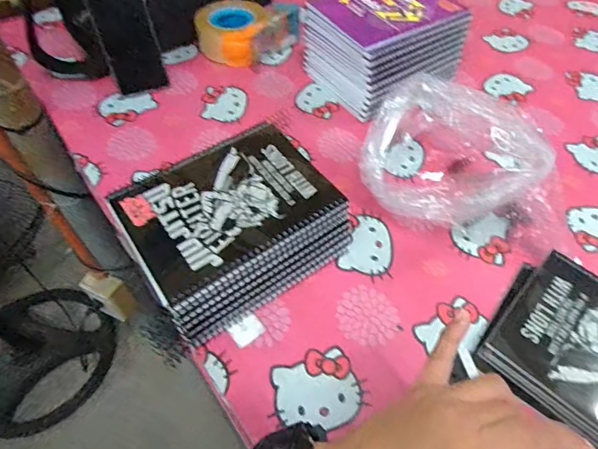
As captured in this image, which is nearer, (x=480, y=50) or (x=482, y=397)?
(x=482, y=397)

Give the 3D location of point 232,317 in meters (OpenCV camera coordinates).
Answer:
(-0.065, 0.092, 0.435)

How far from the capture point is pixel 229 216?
1.397ft

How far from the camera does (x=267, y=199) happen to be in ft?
1.445

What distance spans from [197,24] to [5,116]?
0.311m

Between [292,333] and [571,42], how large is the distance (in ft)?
2.507

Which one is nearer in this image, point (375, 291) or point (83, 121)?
point (375, 291)

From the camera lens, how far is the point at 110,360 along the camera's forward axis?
4.103 feet

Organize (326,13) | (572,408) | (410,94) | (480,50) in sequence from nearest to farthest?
(572,408) → (410,94) → (326,13) → (480,50)

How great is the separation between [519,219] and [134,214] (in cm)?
44.4

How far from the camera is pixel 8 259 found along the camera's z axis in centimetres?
91.7

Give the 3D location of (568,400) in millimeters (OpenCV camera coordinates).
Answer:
(242, 157, 370)

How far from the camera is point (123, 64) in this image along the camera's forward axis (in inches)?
26.15

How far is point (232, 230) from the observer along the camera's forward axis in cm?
41.7

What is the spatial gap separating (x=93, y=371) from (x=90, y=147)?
862 mm

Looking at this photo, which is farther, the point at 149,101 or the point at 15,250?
the point at 15,250

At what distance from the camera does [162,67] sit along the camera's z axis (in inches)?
27.30

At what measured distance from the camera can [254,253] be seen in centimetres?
40.1

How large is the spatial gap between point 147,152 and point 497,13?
71.6 centimetres

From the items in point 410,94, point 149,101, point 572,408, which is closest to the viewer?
point 572,408

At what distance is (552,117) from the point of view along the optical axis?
0.621 m

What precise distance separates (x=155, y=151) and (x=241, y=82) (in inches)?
7.70

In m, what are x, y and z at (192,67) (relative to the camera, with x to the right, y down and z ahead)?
(-0.177, -0.264, 0.715)
